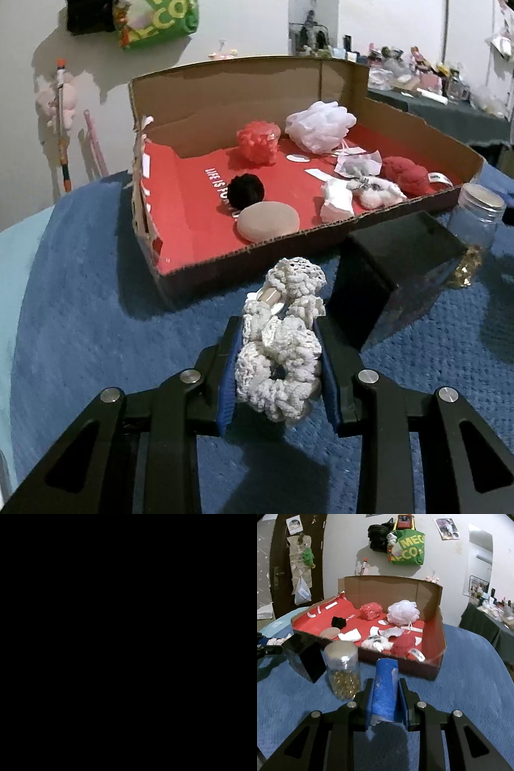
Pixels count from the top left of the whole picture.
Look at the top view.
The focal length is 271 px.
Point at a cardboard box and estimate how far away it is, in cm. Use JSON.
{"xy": [236, 261], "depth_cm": 16.6}
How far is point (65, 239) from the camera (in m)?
0.234
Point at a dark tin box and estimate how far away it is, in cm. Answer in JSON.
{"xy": [397, 261], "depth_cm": 12.0}
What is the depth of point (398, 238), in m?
0.133
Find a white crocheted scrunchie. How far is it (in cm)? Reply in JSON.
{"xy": [280, 352], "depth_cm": 9.7}
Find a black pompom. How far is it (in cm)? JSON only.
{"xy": [246, 189], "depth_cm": 23.9}
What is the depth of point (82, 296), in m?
0.180
